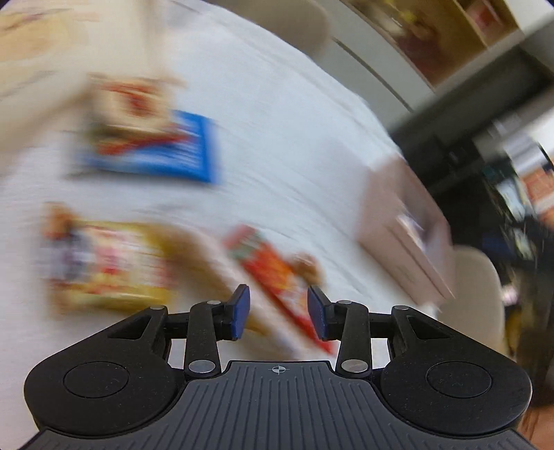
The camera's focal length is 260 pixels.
Question: camera to the white tablecloth at column 294, row 122 longer than camera to the spot at column 114, row 277?
Options: No | Yes
Answer: Yes

Question: I'd like the distance from the camera to the shallow pale box at column 405, row 238.
Options: 0.648 meters | 0.307 meters | 0.145 meters
Answer: 0.307 meters

Question: Which is the more distant of the yellow snack bag at column 111, row 267 and the spot at column 310, row 9?
Options: the spot at column 310, row 9 | the yellow snack bag at column 111, row 267
Answer: the spot at column 310, row 9

Question: Which one's further back, the blue-and-cream packet at column 193, row 153 or the spot at column 383, row 282?
Options: the blue-and-cream packet at column 193, row 153 | the spot at column 383, row 282
Answer: the spot at column 383, row 282

Question: Depth estimate for the red-orange snack packet at column 274, row 267, please.
Options: 0.441 meters | 0.102 meters | 0.212 meters | 0.920 meters
Answer: 0.212 meters

Question: closest to cam between the spot at column 305, row 171 and the spot at column 169, row 172?
Options: the spot at column 169, row 172 | the spot at column 305, row 171
Answer: the spot at column 169, row 172

Question: More than 0.13 meters between the camera and the spot at column 352, row 297?
Options: No | Yes
Answer: Yes

Question: Report the depth value at the spot at column 151, row 154.
Options: 0.089 meters | 0.417 meters | 0.193 meters
Answer: 0.193 meters

